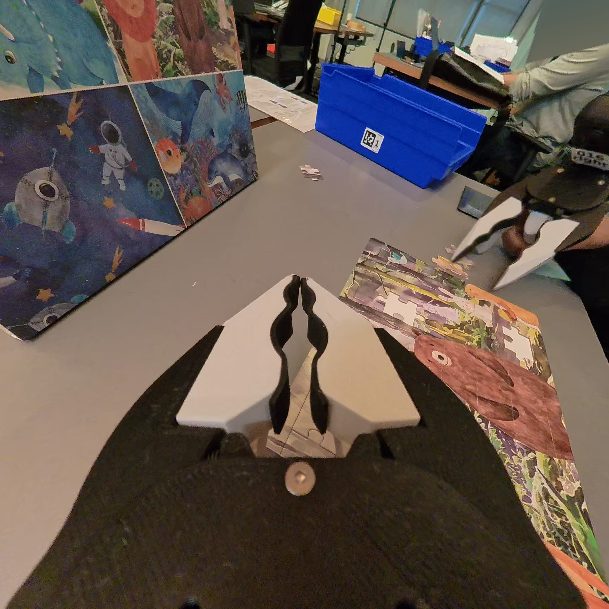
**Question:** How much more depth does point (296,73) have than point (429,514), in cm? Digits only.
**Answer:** 195.0

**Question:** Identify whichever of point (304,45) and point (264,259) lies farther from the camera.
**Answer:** point (304,45)

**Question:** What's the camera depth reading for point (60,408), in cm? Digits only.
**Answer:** 14.3

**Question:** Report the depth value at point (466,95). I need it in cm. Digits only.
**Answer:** 124.3

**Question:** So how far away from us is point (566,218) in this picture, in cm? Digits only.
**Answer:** 28.2

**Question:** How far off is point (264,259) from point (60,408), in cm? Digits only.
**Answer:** 18.2

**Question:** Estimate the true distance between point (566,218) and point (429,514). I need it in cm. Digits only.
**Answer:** 38.1

